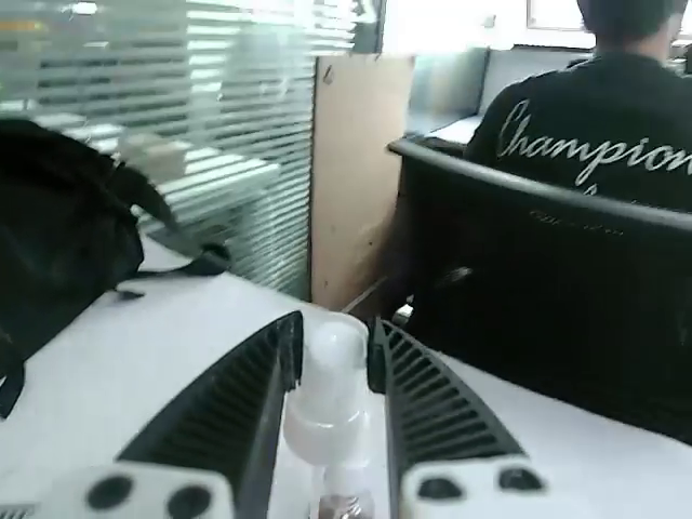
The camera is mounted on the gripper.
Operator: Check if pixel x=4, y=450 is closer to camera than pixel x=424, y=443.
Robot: no
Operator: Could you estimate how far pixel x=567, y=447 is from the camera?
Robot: 44.8 cm
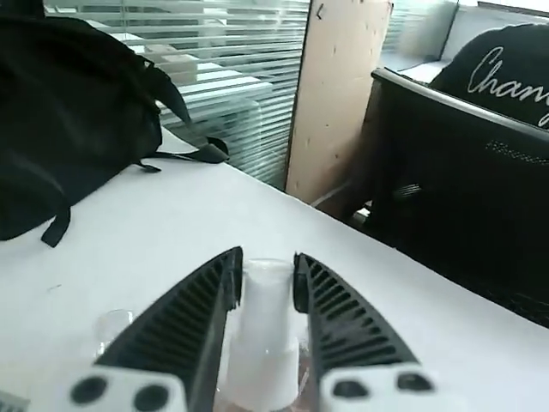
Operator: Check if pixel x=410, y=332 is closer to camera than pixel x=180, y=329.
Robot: no
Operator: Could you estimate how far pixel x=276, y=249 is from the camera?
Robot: 50.2 cm
